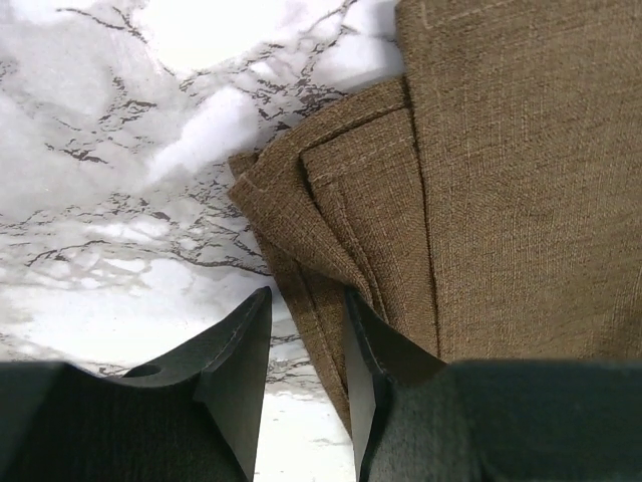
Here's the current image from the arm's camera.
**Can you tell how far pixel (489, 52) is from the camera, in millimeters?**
114 mm.

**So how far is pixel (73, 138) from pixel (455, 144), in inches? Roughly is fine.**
5 in.

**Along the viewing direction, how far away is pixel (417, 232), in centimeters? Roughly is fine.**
14 cm.

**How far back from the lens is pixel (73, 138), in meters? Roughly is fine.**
0.12 m.

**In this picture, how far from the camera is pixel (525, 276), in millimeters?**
156 mm.

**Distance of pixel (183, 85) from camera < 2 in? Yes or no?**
No.

